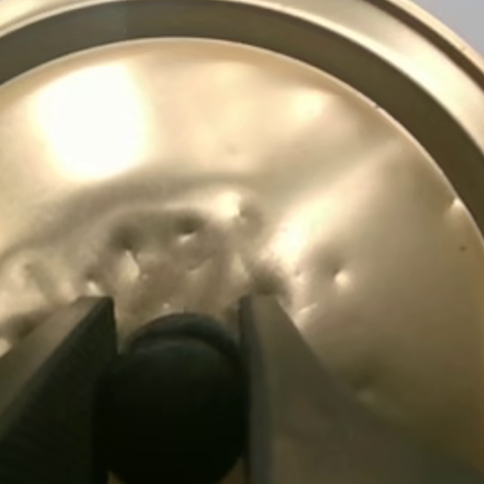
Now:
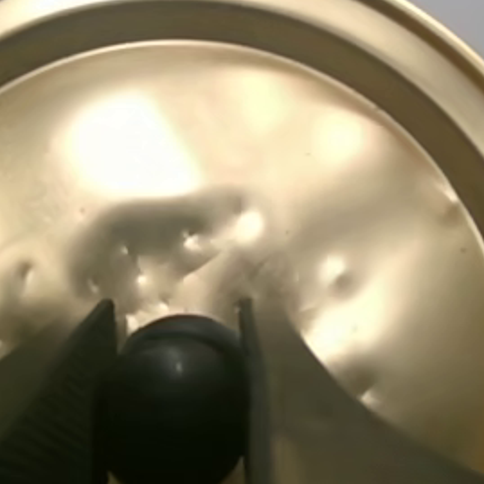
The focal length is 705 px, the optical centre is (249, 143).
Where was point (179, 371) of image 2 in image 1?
moved
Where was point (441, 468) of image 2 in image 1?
on the gripper
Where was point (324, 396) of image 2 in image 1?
on the gripper
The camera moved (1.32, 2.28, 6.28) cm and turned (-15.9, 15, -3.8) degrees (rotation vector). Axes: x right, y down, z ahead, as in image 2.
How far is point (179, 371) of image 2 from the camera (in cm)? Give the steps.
Same point in image 1: it moved, so can't triangulate
Depth by eye: about 11.8 cm
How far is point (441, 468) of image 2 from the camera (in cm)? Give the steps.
Same point in image 1: it moves with the camera, so can't triangulate
Depth by eye: about 6.7 cm
